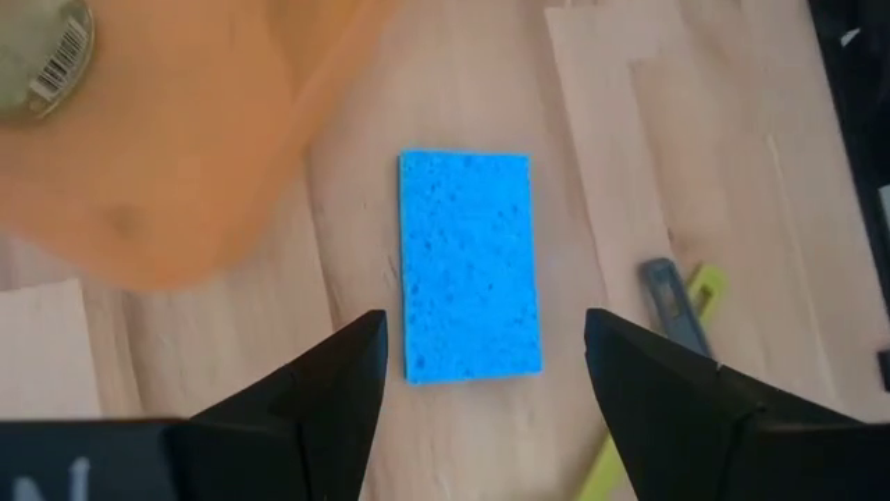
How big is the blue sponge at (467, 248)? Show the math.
Real size ≈ 10.1 cm
Opposite edges: (463, 153), (474, 379)
Size in pixels = √((474 - 463)² + (379 - 153)²) = 226 px
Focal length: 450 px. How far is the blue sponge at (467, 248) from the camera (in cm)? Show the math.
Depth = focal length · real size / size in pixels = 450 · 10.1 / 226 = 20.1 cm
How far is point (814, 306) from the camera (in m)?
0.27
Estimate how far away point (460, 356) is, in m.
0.20
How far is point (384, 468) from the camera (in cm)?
19.9
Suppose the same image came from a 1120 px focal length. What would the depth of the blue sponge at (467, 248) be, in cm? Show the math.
Depth = focal length · real size / size in pixels = 1120 · 10.1 / 226 = 50.1 cm
